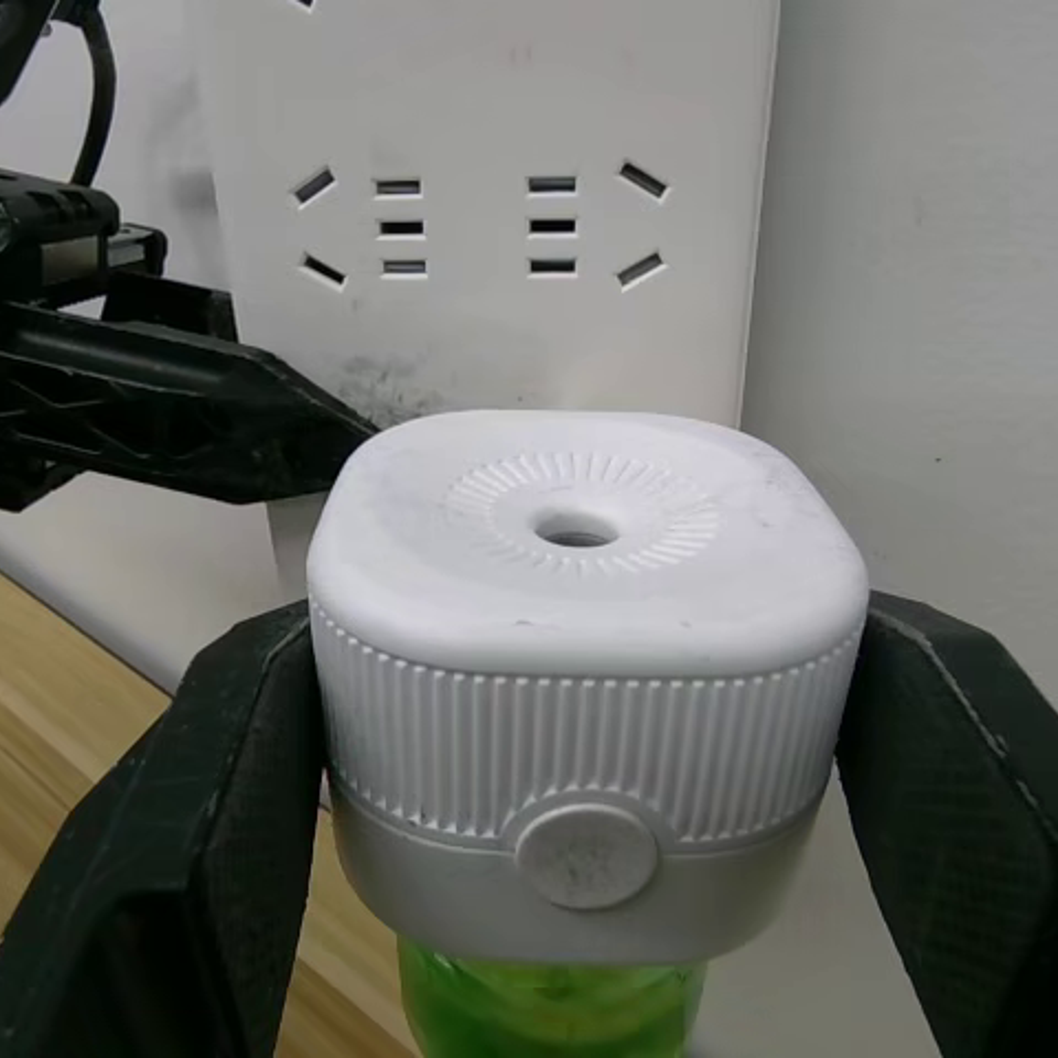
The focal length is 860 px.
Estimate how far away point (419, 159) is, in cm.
12.5
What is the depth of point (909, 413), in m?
0.16
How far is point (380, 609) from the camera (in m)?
0.07
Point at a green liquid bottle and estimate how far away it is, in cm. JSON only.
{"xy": [554, 1003], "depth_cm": 9.8}
